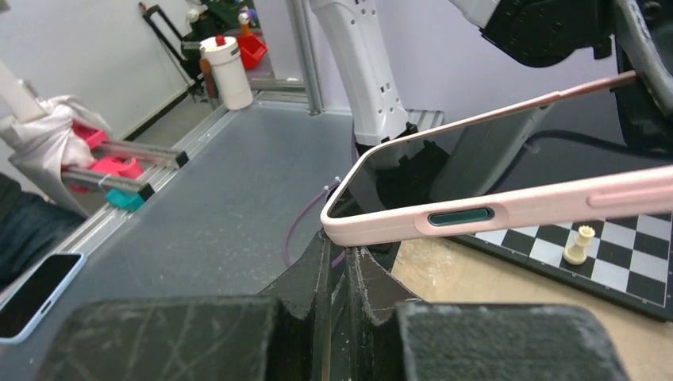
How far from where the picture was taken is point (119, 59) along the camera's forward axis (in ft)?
8.080

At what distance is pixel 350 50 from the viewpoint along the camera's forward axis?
0.399 metres

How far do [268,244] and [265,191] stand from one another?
0.429 feet

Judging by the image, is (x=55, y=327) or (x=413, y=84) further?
(x=413, y=84)

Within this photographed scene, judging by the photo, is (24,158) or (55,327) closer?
(55,327)

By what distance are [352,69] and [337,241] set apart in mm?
337

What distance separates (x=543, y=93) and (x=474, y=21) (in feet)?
1.479

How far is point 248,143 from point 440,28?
1.525 ft

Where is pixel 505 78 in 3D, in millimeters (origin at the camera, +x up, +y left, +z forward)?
(220, -307, 647)

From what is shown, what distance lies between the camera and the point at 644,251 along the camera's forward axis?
17.02 inches

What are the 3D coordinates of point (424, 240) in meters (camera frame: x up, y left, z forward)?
(-0.069, -0.123, 0.524)

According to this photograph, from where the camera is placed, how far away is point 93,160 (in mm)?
814

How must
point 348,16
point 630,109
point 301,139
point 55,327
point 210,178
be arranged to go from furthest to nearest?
point 301,139
point 210,178
point 55,327
point 348,16
point 630,109

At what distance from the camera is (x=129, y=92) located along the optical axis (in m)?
2.574

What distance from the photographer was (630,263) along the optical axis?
422mm

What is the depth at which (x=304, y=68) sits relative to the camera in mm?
767

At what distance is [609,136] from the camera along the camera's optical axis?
0.107 m

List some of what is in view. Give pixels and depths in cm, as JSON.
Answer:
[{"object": "pink case", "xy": [508, 213], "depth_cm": 10.0}]
